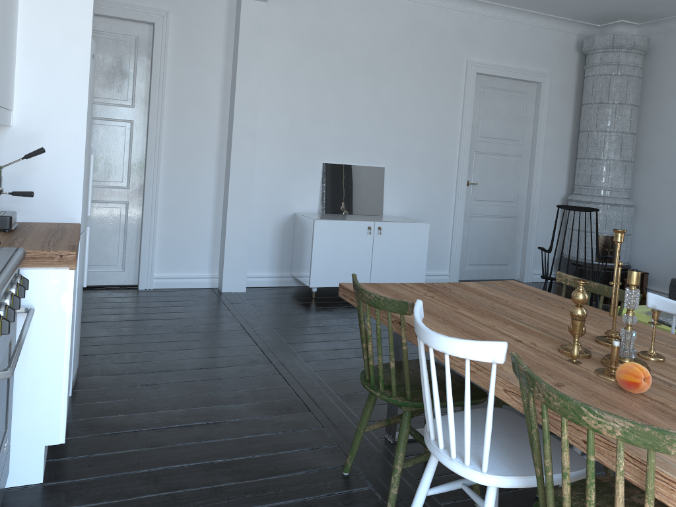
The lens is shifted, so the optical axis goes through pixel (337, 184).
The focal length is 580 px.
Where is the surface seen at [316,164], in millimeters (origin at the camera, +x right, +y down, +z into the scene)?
(-213, -200, 5766)

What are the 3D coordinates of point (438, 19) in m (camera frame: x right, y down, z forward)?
(1.07, -1.75, 6.19)

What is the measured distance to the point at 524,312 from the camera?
7.99 ft

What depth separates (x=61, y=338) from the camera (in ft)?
7.12

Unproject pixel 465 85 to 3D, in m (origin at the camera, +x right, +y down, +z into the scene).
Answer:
(1.39, -1.08, 6.36)

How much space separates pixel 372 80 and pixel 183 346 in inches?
131

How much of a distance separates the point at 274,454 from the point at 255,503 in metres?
0.36

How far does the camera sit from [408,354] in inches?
156

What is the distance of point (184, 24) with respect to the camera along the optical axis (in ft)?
17.0

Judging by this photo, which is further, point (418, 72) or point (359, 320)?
point (418, 72)

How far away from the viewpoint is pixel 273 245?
5653mm

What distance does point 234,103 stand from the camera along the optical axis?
17.1ft

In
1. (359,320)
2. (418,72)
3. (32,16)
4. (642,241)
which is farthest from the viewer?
(642,241)

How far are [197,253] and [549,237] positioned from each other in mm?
4176

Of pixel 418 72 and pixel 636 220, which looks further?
pixel 636 220

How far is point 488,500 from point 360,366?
204cm

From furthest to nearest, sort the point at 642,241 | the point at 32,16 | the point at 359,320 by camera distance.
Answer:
the point at 642,241
the point at 32,16
the point at 359,320

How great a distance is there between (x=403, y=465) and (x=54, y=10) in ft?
8.31

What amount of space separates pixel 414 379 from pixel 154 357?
75.2 inches

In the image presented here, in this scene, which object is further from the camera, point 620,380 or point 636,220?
point 636,220

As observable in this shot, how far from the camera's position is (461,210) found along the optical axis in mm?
6439

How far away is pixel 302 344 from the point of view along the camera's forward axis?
4.01m

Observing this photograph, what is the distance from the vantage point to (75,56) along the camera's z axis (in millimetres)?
2828
